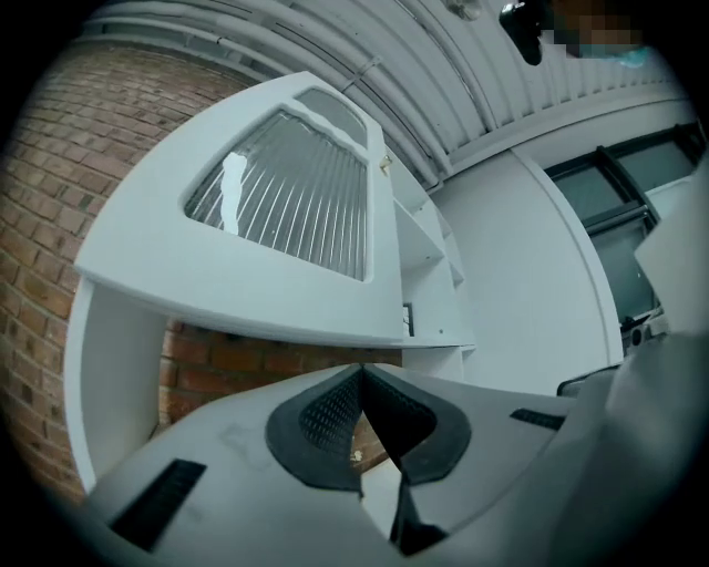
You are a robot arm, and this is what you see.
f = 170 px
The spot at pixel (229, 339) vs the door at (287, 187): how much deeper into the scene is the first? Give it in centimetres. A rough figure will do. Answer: 15cm
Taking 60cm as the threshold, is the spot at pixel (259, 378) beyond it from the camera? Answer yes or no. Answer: no
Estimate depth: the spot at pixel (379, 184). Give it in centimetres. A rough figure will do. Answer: 26cm
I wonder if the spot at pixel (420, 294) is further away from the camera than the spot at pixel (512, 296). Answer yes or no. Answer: no
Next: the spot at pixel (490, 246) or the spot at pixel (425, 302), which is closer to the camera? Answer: the spot at pixel (425, 302)
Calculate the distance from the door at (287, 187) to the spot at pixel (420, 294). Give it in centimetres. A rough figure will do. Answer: 57cm
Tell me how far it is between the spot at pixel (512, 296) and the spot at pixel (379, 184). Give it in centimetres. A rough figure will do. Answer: 103cm
